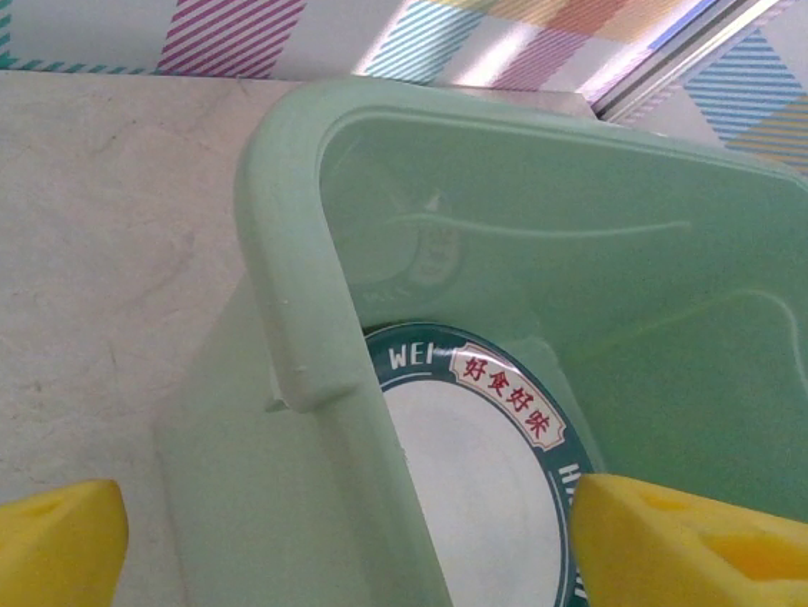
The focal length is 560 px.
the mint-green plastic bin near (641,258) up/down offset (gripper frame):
50 mm down
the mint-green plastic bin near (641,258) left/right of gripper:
Right
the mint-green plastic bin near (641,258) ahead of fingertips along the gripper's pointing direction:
230 mm
